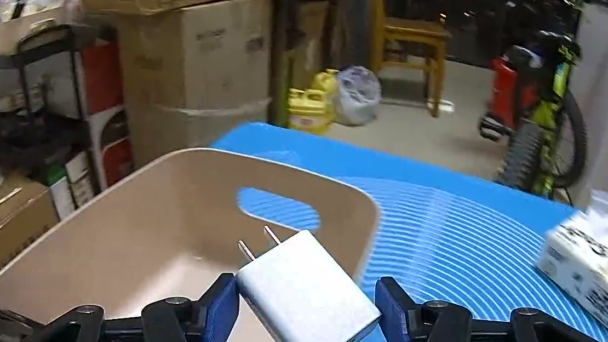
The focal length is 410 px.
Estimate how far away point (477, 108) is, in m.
2.175
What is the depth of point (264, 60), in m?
1.221
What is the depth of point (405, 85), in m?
2.387
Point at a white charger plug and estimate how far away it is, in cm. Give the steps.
Position in the image: (297, 290)
Opposite edges: (260, 321), (336, 262)
Size in pixels = √((336 − 260)² + (321 − 262)²) = 96 px
True size ≈ 3.2 cm
Distance = focal length × true size / size in pixels = 410 × 3.2 / 96 = 13.7 cm
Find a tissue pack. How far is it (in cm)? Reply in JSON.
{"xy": [583, 265], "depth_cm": 35.7}
